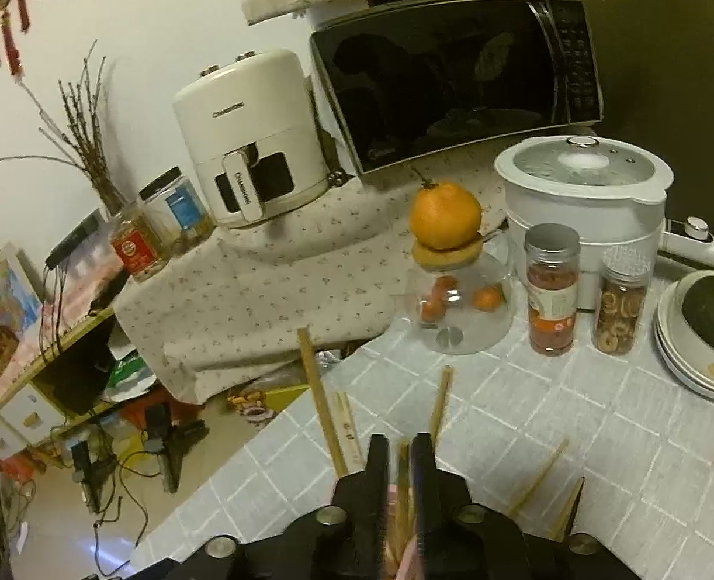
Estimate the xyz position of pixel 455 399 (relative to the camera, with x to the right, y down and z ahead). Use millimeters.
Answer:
(107, 119, 369)

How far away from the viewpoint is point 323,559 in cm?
6.0

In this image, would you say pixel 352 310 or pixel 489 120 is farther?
pixel 352 310

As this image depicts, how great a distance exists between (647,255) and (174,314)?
0.778m

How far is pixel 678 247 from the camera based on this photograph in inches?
12.05

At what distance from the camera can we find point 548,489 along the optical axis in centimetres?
25.2

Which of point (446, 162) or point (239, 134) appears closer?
point (239, 134)

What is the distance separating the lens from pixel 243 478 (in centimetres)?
38.0

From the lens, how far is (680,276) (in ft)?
1.226

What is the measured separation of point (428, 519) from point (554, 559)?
0.101 feet

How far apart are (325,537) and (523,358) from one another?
374 mm

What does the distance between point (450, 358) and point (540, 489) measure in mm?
194

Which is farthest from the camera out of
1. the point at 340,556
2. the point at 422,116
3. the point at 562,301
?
the point at 422,116

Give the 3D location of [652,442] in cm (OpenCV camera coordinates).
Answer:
(28.4, 13.6, 23.5)

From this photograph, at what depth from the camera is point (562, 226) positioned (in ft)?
1.029

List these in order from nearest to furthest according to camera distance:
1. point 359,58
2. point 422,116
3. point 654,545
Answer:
point 654,545, point 359,58, point 422,116

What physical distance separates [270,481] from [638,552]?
39.1 centimetres

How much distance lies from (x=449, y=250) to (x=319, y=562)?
35.3 cm

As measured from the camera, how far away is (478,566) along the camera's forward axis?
54mm

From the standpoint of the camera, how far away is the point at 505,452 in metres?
0.298

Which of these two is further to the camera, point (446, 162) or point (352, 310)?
point (352, 310)

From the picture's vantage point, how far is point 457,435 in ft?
1.098

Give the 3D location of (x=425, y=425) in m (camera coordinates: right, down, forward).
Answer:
(0.071, 0.143, 0.356)
